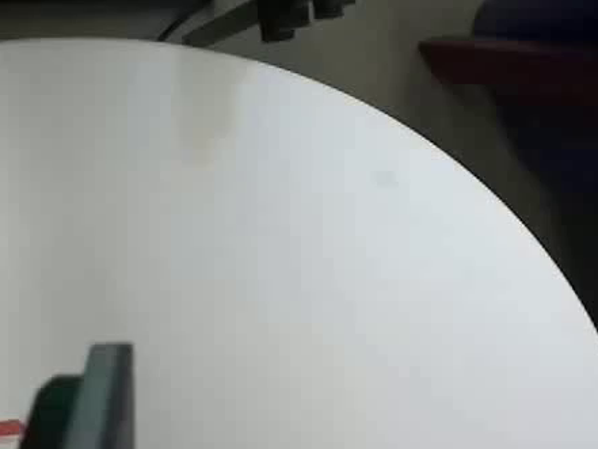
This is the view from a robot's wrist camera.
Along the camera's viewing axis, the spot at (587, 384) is 804 mm out.
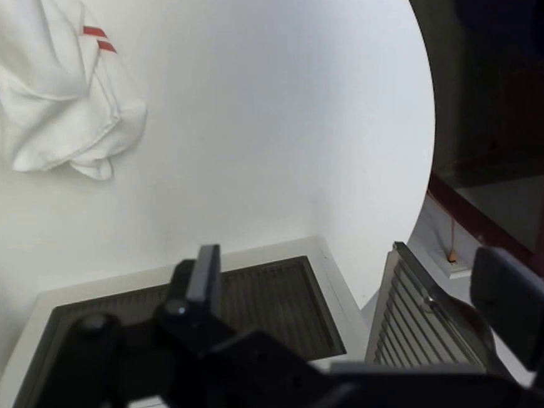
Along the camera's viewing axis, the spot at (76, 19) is 562 mm out.
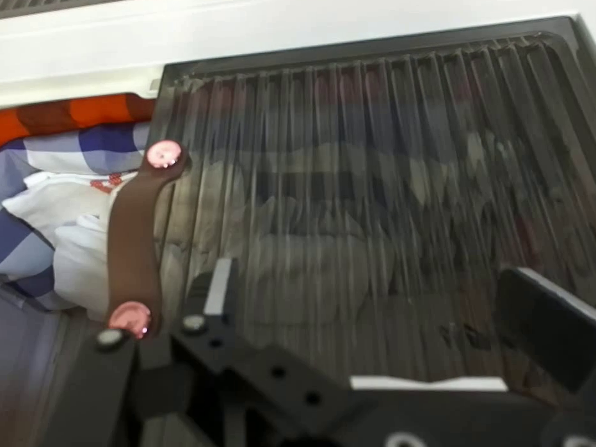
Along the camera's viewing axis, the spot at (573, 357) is 125 mm out.
